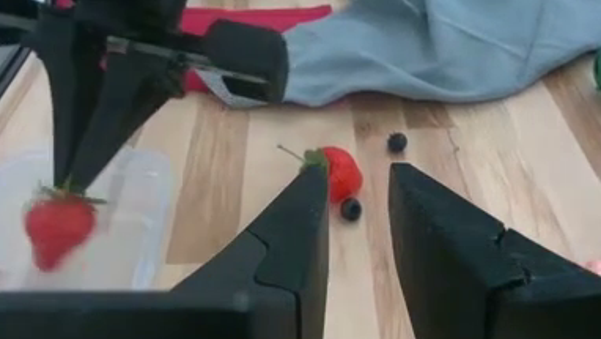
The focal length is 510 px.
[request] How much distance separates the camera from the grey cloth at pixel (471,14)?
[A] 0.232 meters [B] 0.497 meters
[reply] B
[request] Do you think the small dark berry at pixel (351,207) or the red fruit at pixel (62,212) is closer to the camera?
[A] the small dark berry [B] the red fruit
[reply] B
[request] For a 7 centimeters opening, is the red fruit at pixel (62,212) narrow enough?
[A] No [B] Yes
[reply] B
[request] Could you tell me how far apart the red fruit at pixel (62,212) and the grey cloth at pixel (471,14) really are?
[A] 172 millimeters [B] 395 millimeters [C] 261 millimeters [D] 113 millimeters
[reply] B
